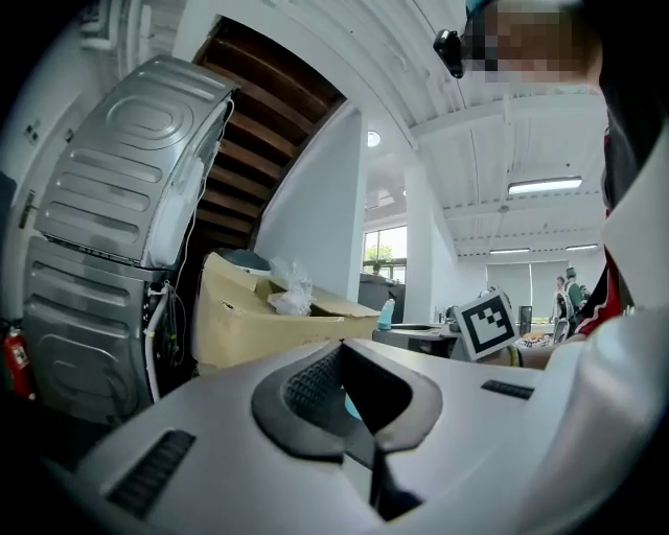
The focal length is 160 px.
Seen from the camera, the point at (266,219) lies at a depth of 1.98 m.
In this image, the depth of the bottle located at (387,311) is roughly 0.25 m.
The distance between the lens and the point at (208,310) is 0.28 m.
